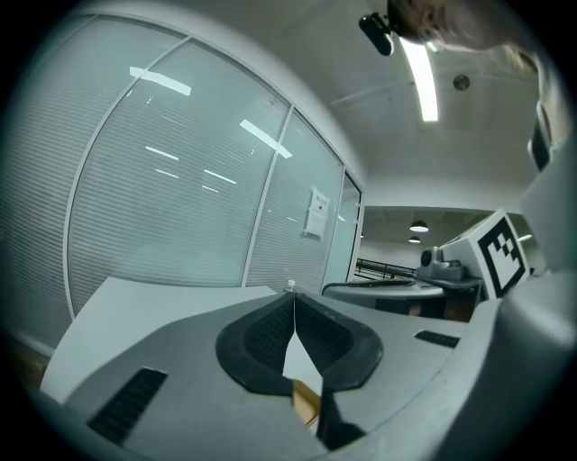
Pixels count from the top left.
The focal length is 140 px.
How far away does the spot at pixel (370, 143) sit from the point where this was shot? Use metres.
2.26 m
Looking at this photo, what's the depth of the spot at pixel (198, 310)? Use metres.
0.48 m
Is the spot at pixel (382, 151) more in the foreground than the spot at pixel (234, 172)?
no
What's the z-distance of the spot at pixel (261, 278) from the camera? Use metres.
1.00 m
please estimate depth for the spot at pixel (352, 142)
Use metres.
1.99 m
